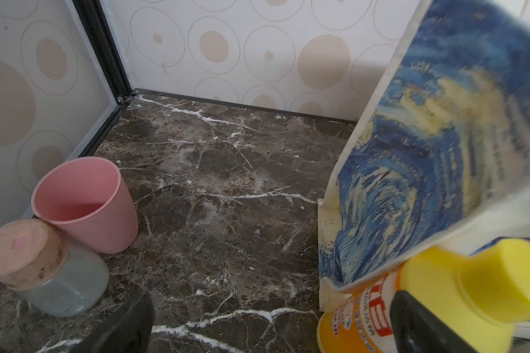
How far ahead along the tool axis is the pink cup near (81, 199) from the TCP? 0.176 m
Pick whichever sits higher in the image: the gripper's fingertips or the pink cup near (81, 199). The pink cup near (81, 199)
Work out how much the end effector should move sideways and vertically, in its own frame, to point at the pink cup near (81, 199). Left by 0.226 m, down by 0.070 m
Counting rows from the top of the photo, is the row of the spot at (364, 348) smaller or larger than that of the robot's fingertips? Larger
